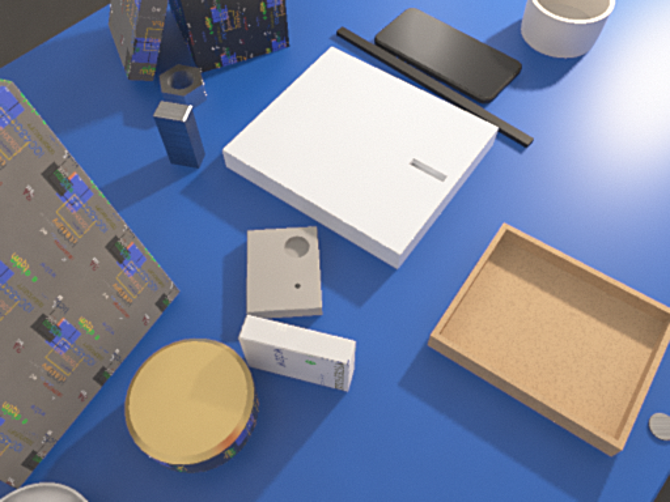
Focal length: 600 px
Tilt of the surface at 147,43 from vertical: 0°
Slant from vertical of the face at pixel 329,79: 90°
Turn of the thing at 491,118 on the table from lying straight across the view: 42°
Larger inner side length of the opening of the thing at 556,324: 0.134 m
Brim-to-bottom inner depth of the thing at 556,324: 0.014 m
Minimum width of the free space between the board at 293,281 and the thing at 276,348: 0.022 m
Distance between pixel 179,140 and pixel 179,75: 0.104 m
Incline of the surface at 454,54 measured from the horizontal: 0°
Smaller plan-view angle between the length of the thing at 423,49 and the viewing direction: 49°
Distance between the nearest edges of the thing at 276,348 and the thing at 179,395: 0.004 m
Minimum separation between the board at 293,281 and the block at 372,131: 0.011 m
